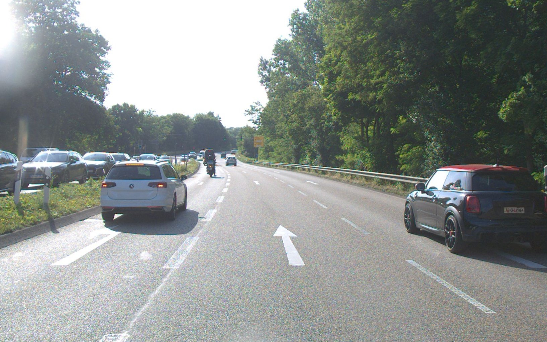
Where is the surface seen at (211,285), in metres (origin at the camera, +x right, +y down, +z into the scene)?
(-0.77, 1.34, 6.69)

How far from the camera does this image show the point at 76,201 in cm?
1546

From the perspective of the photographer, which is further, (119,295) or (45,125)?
(45,125)

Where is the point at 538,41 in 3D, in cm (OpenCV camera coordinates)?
(889, -414, 1810)

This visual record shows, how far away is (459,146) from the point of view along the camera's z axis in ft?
82.4

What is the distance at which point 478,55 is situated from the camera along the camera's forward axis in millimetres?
21947

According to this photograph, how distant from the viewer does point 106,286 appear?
658 centimetres

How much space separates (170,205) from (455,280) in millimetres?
7471

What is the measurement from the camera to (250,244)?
385 inches

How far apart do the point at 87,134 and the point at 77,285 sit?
210 feet

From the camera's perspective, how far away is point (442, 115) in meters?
24.9

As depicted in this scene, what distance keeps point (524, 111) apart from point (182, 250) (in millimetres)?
12789

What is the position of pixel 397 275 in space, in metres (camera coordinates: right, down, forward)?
(1.69, 1.36, 7.41)

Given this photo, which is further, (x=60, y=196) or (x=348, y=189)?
(x=348, y=189)

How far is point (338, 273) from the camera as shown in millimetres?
7402

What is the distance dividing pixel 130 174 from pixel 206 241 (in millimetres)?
2839

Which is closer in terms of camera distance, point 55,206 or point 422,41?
point 55,206

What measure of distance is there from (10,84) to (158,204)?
126 feet

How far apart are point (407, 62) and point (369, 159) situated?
1606cm

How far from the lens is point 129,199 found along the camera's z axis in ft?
39.4

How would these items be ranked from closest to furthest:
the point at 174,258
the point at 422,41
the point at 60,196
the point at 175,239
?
the point at 174,258 → the point at 175,239 → the point at 60,196 → the point at 422,41

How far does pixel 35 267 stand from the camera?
7.84 metres

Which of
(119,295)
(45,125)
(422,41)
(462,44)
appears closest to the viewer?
(119,295)
